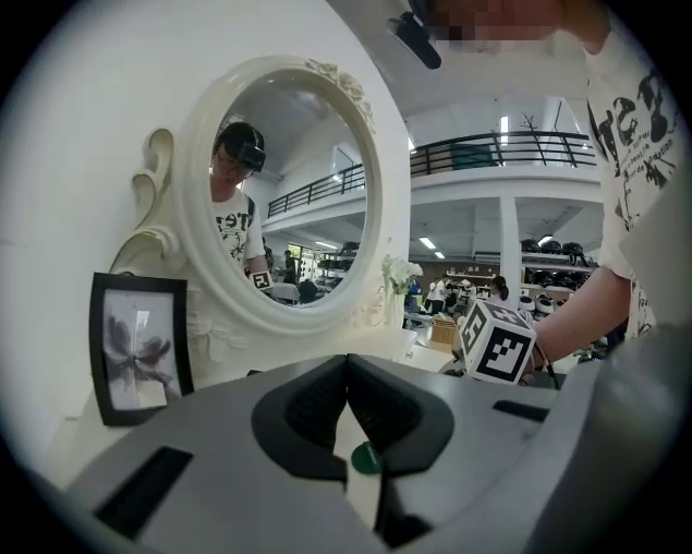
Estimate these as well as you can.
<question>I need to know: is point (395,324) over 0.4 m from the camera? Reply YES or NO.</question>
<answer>YES</answer>
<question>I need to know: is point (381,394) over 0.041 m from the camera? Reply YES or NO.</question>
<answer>YES</answer>
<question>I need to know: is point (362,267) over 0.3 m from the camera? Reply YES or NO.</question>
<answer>YES</answer>
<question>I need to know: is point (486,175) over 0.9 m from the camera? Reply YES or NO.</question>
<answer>YES</answer>
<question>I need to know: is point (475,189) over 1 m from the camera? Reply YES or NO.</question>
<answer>YES</answer>
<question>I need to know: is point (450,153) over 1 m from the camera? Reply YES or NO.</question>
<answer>YES</answer>
